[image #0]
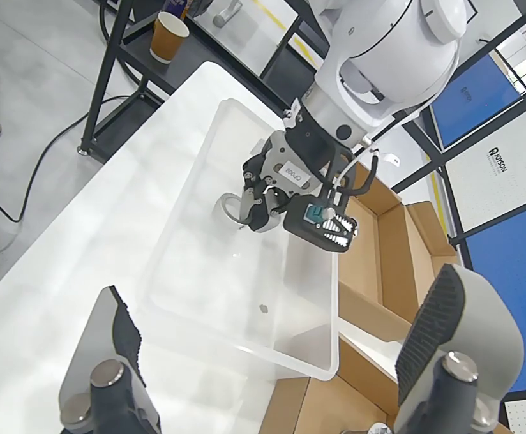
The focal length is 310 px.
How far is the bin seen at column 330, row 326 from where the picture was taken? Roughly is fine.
Estimated at 28 cm.
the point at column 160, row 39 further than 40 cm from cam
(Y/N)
Y.
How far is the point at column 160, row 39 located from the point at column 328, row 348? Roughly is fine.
About 83 cm apart.
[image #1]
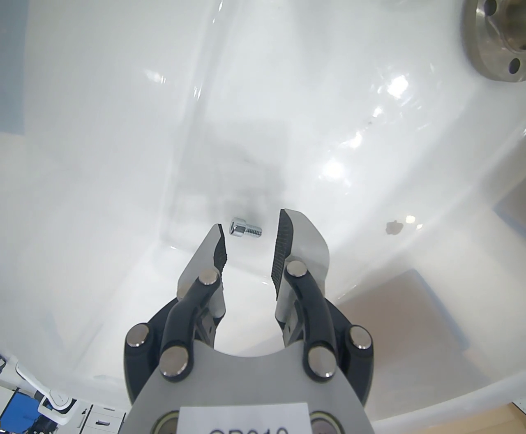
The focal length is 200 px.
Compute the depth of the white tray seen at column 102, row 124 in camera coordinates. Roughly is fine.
The white tray seen at column 102, row 124 sits about 11 cm away.
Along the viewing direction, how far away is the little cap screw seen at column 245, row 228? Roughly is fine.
Looks like 15 cm.
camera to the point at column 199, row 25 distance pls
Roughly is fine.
It's roughly 8 cm from the lens.
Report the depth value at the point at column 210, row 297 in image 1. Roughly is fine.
Around 8 cm.
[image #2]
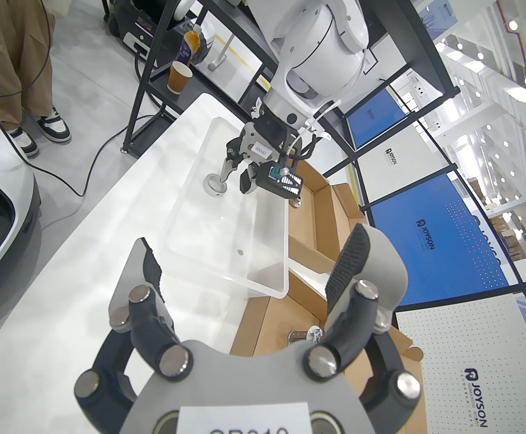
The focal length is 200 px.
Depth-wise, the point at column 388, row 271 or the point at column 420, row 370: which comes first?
The point at column 388, row 271, I think.
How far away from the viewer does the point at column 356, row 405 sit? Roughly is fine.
About 5 cm from the camera.
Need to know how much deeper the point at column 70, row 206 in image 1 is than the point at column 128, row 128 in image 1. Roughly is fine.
3 cm, approximately.
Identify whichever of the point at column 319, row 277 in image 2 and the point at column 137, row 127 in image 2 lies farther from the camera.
The point at column 137, row 127 in image 2, by depth.
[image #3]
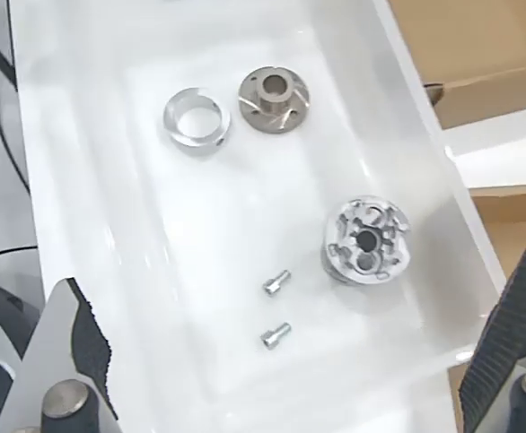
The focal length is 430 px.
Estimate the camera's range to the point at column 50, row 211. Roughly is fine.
About 32 cm from the camera.
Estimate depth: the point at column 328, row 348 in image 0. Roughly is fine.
It's about 27 cm away.
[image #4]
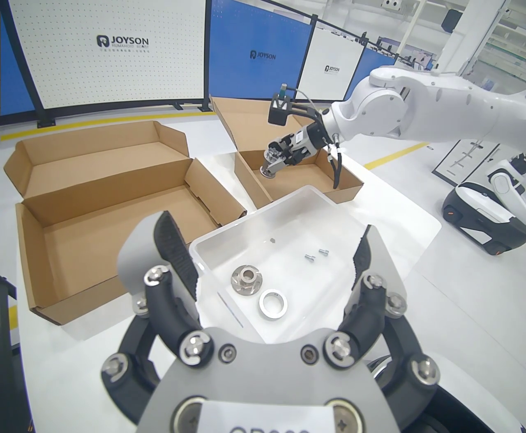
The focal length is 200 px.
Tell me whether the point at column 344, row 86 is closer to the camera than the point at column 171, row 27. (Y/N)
N.
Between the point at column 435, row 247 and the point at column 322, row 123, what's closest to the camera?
the point at column 322, row 123
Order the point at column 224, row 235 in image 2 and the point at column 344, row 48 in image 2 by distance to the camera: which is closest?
Pretty sure it's the point at column 344, row 48 in image 2.
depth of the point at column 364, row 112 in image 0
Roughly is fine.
Looks like 28 cm.
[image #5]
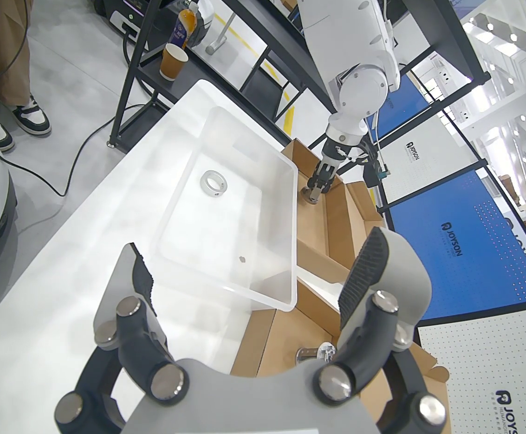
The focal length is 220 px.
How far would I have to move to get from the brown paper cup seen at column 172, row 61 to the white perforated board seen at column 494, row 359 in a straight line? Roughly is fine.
It's about 225 cm.
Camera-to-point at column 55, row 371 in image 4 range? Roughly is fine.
The point at column 55, row 371 in image 4 sits about 23 cm away.
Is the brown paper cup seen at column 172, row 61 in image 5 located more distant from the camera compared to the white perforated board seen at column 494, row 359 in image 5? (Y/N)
N.
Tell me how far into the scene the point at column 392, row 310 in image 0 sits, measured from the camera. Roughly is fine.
About 50 cm from the camera.
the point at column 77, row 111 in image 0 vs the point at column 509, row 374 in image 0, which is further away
The point at column 77, row 111 in image 0 lies farther out.
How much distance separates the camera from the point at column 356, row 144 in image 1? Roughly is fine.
The point at column 356, row 144 in image 1 sits about 11 cm away.
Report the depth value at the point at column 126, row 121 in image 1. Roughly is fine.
Roughly 11 cm from the viewpoint.
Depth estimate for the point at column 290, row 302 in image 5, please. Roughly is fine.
27 cm.
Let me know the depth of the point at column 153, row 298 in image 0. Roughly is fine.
About 30 cm from the camera.
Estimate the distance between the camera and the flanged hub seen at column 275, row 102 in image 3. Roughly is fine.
Depth: 33 cm.
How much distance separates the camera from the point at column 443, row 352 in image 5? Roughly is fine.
Its depth is about 146 cm.
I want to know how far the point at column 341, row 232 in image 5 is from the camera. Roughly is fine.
I'd estimate 57 cm.
